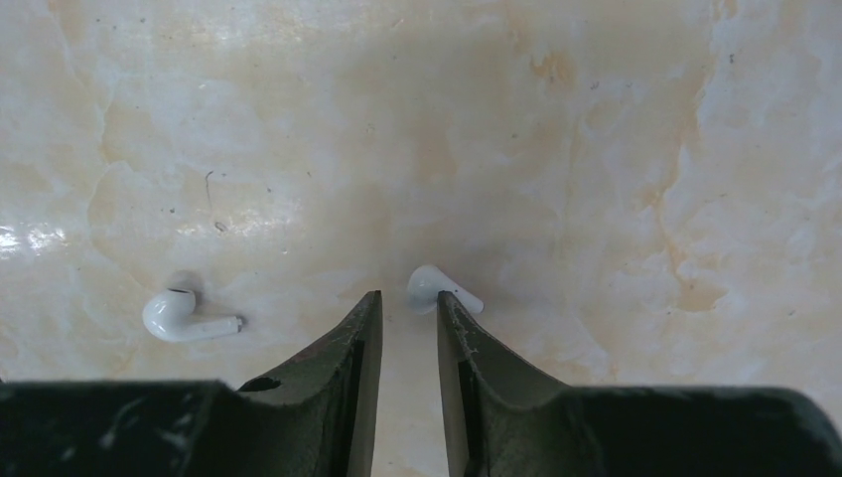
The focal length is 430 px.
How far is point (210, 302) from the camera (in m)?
0.158
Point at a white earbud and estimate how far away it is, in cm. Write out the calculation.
Position in the image: (171, 322)
Endpoints: (192, 291), (192, 340)
Size in the image = 340 - 291 = 49 px
True size ≈ 1.7 cm
Distance = focal length × true size / size in the image = 430 × 1.7 / 49 = 14.9 cm
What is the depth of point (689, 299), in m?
0.177
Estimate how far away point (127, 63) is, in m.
0.127
